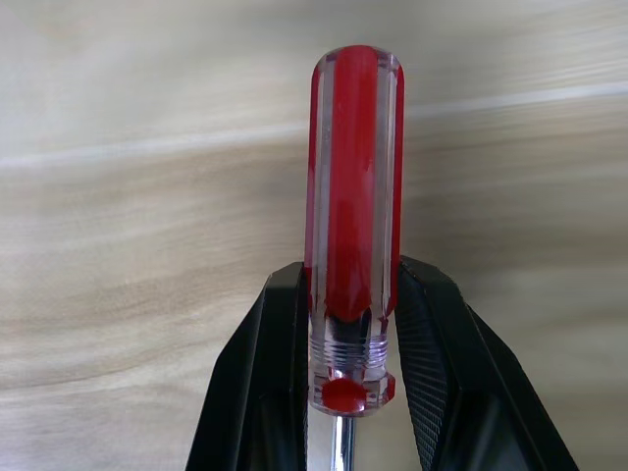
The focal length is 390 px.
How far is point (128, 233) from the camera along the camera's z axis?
137 mm

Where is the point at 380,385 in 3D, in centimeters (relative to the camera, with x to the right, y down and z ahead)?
(1.6, 3.5, 9.3)

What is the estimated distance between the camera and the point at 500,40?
136 millimetres

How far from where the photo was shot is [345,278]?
8.8 cm

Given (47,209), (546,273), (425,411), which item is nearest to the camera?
(425,411)

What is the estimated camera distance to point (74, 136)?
143mm

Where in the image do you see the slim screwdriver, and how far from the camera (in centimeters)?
[352,226], 8.7 centimeters

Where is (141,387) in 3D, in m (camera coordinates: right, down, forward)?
(-0.058, 0.050, 0.129)

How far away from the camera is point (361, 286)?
8.8cm

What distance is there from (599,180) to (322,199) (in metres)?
0.100

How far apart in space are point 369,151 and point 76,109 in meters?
0.122

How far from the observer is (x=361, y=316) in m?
0.089

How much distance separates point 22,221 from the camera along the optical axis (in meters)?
0.142

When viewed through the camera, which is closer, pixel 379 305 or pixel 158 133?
pixel 379 305

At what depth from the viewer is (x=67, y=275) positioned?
0.137 metres

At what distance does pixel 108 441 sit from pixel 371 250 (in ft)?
0.363

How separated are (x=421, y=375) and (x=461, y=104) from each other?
0.097 m
